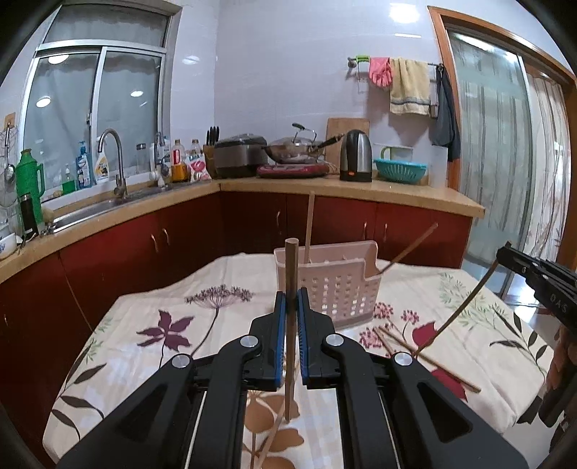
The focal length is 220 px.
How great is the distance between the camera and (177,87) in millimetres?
1132

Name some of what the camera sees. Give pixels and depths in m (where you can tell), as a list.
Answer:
- green thermos flask [30, 180]
- pink rubber glove [380, 70]: 0.846 m
- chrome tap [120, 171]: 0.867 m
- beige towel [409, 87]: 0.825 m

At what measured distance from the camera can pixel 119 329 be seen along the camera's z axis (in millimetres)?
343

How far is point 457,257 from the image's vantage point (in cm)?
65.5

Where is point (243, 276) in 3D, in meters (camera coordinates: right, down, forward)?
(-0.126, 0.092, 0.596)

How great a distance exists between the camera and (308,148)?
989mm

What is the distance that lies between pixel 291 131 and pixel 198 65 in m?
0.996

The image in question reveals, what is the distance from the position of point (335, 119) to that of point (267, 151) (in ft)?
1.602

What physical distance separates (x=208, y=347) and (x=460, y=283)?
64.8 cm

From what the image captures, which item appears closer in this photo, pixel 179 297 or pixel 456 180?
pixel 179 297

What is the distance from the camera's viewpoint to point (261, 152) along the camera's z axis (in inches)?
44.94

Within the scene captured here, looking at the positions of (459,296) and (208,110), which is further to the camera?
(208,110)

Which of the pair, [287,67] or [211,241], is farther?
[287,67]

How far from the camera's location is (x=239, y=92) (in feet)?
4.467

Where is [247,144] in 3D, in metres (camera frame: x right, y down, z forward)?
(-0.225, -0.520, 1.069)

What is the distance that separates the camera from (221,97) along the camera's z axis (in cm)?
143.9

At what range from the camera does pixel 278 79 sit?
1.213 metres

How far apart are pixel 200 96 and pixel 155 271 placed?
140.3 centimetres
